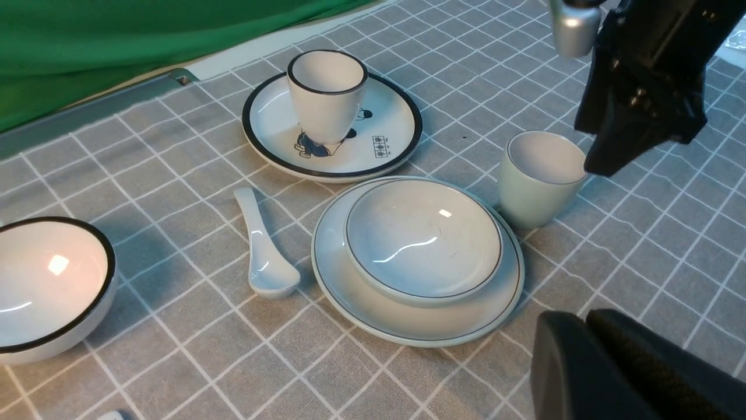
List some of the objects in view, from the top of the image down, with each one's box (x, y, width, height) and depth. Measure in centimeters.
- green cloth: [0, 0, 371, 132]; 52.5 cm
- black-rimmed white cup: [287, 50, 81, 95]; 52.5 cm
- black-rimmed white plate: [242, 73, 180, 110]; 57.6 cm
- pale green cup: [497, 131, 90, 98]; 49.1 cm
- black-rimmed white plate: [311, 177, 214, 171]; 41.8 cm
- black-rimmed white bowl: [344, 178, 159, 129]; 46.8 cm
- white ceramic spoon: [234, 188, 66, 111]; 43.3 cm
- black-rimmed white bowl: [0, 217, 118, 148]; 39.5 cm

